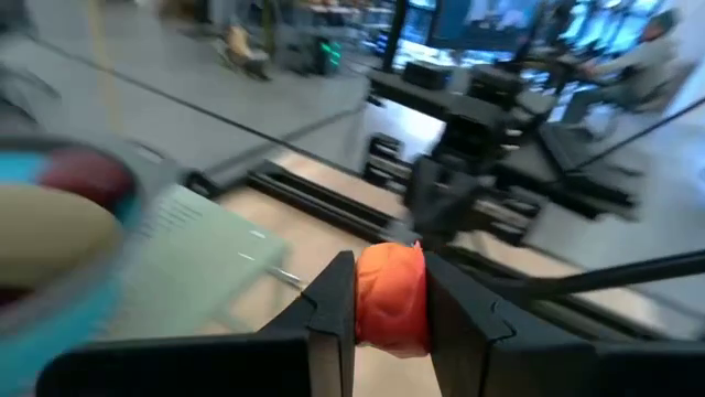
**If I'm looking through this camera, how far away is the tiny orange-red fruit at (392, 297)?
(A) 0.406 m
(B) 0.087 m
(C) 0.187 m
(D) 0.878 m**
(B) 0.087 m

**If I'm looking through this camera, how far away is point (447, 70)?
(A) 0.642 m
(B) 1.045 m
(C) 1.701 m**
(B) 1.045 m

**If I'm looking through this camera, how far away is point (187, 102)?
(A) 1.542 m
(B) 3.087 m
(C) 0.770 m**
(B) 3.087 m

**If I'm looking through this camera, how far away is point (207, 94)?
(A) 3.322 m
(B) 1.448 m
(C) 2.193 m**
(A) 3.322 m

